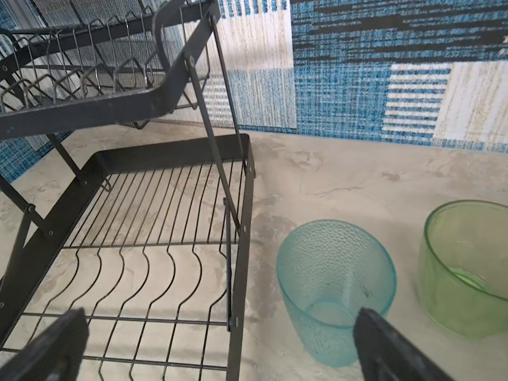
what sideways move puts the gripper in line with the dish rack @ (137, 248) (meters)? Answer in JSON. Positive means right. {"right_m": -0.109}
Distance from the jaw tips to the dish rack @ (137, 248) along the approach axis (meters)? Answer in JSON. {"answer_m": 0.236}
